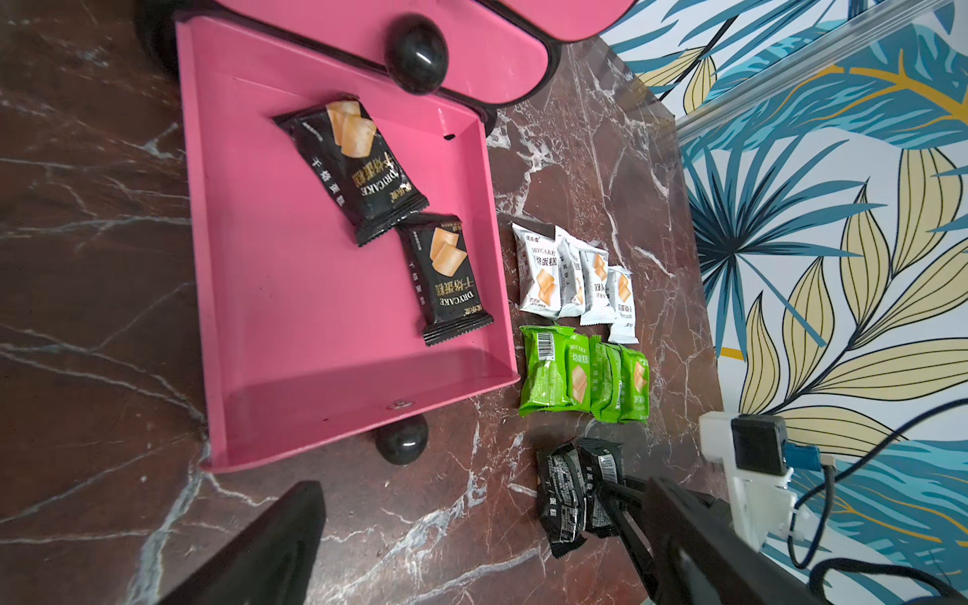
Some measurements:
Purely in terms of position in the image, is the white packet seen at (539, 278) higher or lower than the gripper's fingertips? In the image, the white packet seen at (539, 278) appears higher than the gripper's fingertips.
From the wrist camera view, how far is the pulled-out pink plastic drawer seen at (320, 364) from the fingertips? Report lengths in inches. The pulled-out pink plastic drawer seen at (320, 364) lies roughly 5.2 inches from the fingertips.
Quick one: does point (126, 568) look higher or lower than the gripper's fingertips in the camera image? In the camera image, point (126, 568) appears lower than the gripper's fingertips.
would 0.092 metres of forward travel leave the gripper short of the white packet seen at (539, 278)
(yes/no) Yes.
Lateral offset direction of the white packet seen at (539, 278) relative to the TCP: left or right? The lateral correction needed for the white packet seen at (539, 278) is to the right.
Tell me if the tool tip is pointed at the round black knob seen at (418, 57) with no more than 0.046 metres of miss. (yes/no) No.
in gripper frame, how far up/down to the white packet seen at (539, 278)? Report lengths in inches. The up/down move of the end effector in its own frame that lines it up with the white packet seen at (539, 278) is 1.3 inches down.
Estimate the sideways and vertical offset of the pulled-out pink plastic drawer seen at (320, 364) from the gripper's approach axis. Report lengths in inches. The sideways and vertical offset from the gripper's axis to the pulled-out pink plastic drawer seen at (320, 364) is 3.6 inches left and 1.1 inches down.
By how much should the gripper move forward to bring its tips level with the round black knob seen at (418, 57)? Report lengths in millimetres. Depth-wise, along the approach, the round black knob seen at (418, 57) lies in front of the fingers by 120 millimetres.
